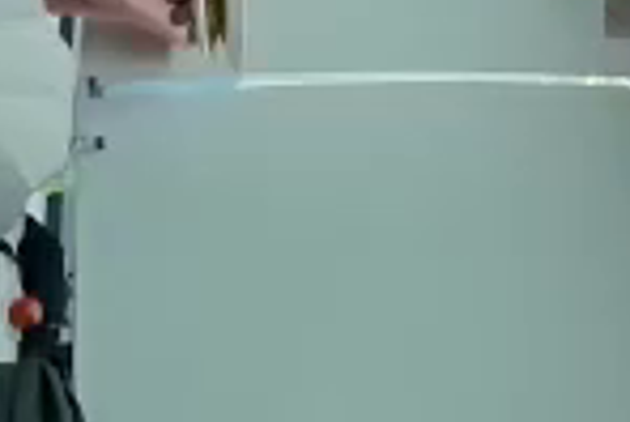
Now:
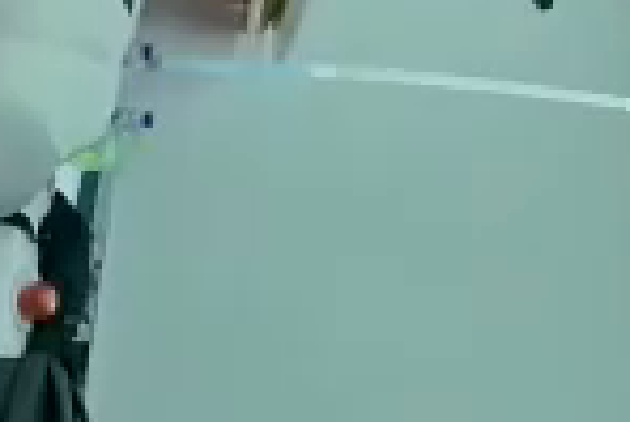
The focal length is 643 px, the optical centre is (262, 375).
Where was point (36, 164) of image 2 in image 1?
[11, 197]
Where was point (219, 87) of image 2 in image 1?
[159, 105]
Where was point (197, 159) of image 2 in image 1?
[151, 170]
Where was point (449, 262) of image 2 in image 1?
[372, 238]
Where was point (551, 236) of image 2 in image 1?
[459, 205]
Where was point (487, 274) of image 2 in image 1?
[406, 245]
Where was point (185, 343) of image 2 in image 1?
[154, 333]
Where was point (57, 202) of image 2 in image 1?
[30, 225]
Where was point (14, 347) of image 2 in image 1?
[10, 354]
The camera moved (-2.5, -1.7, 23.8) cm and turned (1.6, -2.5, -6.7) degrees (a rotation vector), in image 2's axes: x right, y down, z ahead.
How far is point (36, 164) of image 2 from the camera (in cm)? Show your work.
Same point in image 1: (11, 197)
Lens distortion: too large to triangulate
Depth ≈ 114.7 cm
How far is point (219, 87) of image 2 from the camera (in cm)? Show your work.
Same point in image 1: (159, 105)
Lens distortion: too large to triangulate
Depth ≈ 154.1 cm
